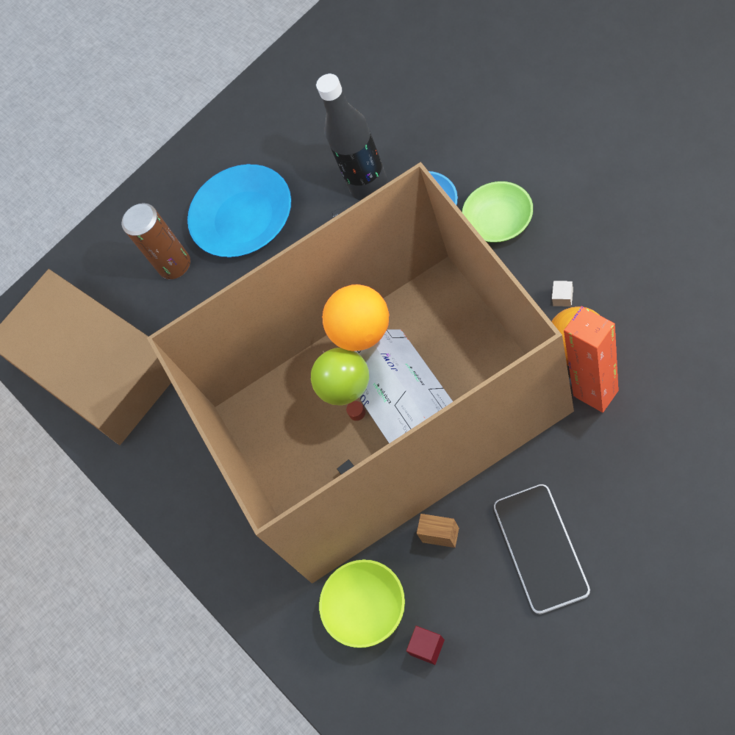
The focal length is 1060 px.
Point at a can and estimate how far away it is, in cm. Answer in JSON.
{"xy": [156, 241], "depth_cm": 150.0}
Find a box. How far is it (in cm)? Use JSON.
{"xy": [84, 356], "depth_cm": 148.9}
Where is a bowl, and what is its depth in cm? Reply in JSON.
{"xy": [498, 211], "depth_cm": 150.4}
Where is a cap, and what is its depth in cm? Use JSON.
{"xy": [356, 411], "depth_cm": 140.7}
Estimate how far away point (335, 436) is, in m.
1.416
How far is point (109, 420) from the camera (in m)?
1.444
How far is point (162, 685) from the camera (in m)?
2.214
